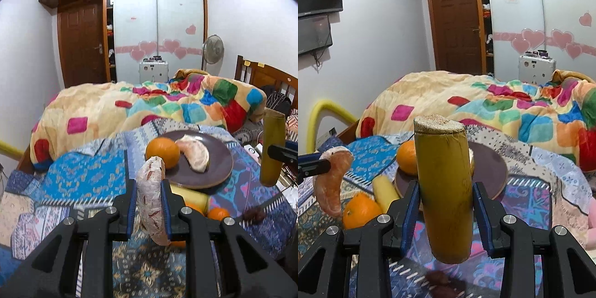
Looking at this photo, what's the depth of the point at (537, 64)?
134.0 cm.

Compute the norm of the vector from the point at (464, 1) to the point at (418, 42).
98.0 cm.

Which is nearer in depth, the point at (533, 216) or the point at (464, 1)?
The point at (533, 216).

What distance is there between the point at (480, 208) and the point at (533, 216)?
17.8 cm.

Give me the direct distance from the point at (537, 64) to the point at (444, 236).
172.7 cm.

How much farther from the viewer is the point at (412, 87) than the point at (444, 236)?
68.1 cm.

How far does the point at (418, 42) lie from the point of view of this shot?
226.3 cm.

